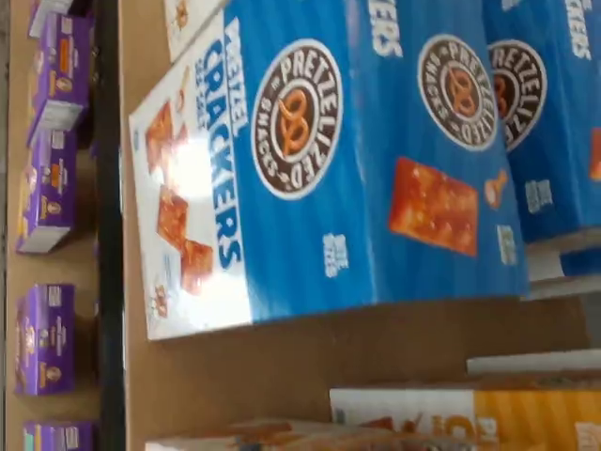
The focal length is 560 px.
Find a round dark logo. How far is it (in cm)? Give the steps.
Position in the image: (297, 113)
Edges: (279, 196), (314, 40)
Span in the image = √((314 − 279)² + (196 − 40)²) = 160 px
Physical span ≈ 5.6 cm
Depth = focal length × physical span ÷ span in the image = 560 × 5.6 ÷ 160 = 19.6 cm
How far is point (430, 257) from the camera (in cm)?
17.2
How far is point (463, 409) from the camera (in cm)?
28.9
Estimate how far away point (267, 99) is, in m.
0.220
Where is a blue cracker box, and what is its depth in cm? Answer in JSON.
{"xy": [322, 166], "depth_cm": 18.9}
